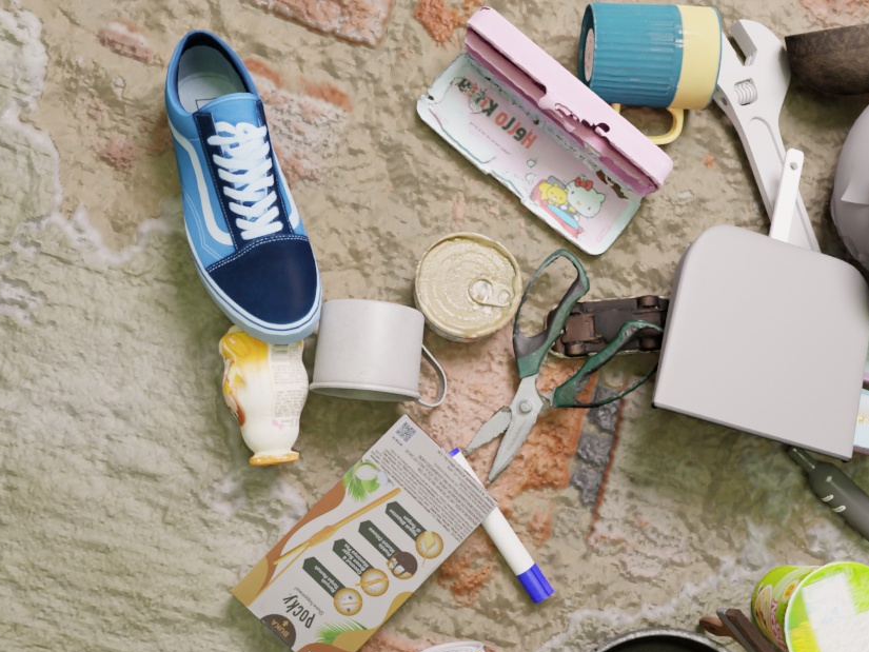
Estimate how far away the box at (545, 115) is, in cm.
79.2
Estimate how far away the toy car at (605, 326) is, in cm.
81.3
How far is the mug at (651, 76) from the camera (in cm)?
81.5
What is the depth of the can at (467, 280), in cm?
78.6
